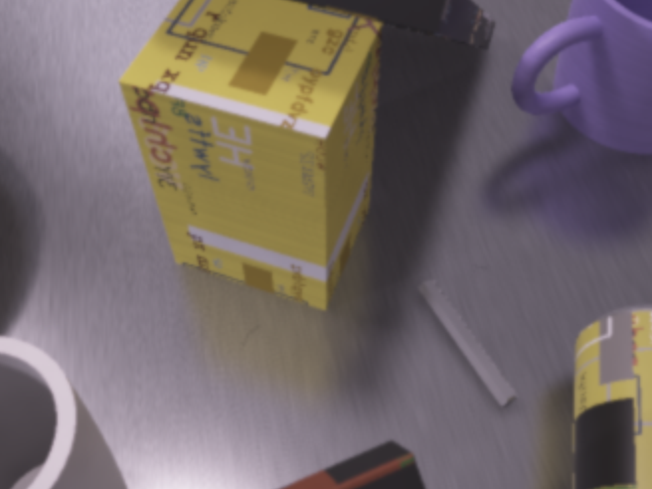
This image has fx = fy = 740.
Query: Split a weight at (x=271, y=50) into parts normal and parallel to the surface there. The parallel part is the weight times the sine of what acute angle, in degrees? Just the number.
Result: 0
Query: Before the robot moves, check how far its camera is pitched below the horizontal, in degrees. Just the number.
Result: 55
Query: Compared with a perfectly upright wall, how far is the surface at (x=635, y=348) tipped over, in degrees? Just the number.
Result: 56
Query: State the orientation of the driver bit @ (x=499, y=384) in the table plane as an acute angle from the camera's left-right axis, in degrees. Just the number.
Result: 62
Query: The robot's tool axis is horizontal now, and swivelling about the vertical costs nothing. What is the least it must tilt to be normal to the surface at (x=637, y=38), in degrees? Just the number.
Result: 1
